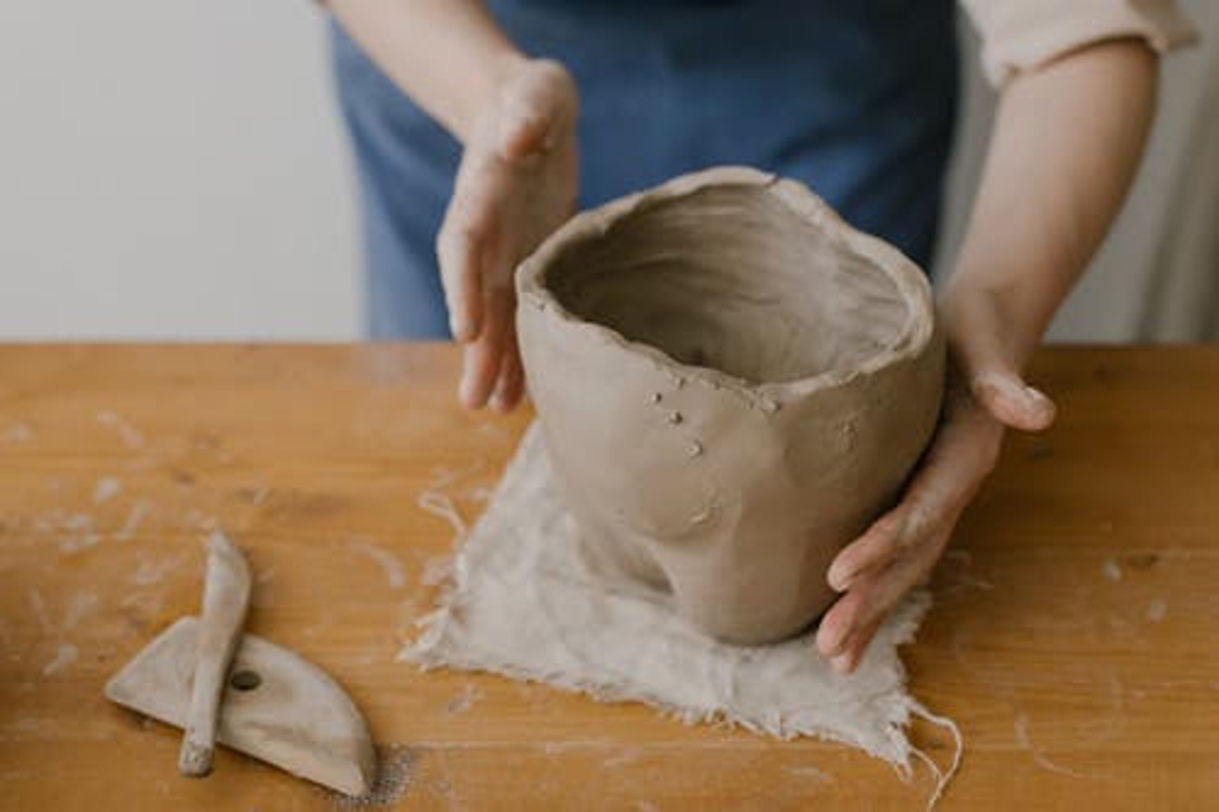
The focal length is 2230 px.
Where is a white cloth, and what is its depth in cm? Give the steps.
Location: (644, 637)
Endpoints: (454, 569), (942, 720)
Span in the image = √((942 - 454)² + (720 - 569)²) = 511 px
Physical span ≈ 21.4 cm
Distance = focal length × physical span / span in the image = 2230 × 21.4 / 511 = 93.4 cm
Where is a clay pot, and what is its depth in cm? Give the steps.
Location: (727, 388)
Endpoints: (678, 179), (791, 632)
Span in the image = √((791 - 678)² + (632 - 179)²) = 467 px
Physical span ≈ 18.8 cm
Distance = focal length × physical span / span in the image = 2230 × 18.8 / 467 = 89.8 cm
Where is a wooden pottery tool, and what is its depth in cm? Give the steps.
Location: (245, 691)
Endpoints: (162, 632), (371, 779)
Span in the image = √((371 - 162)² + (779 - 632)²) = 256 px
Physical span ≈ 10.3 cm
Distance = focal length × physical span / span in the image = 2230 × 10.3 / 256 = 89.7 cm
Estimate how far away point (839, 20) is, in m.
1.200
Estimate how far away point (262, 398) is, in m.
1.083
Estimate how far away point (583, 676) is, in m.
0.918
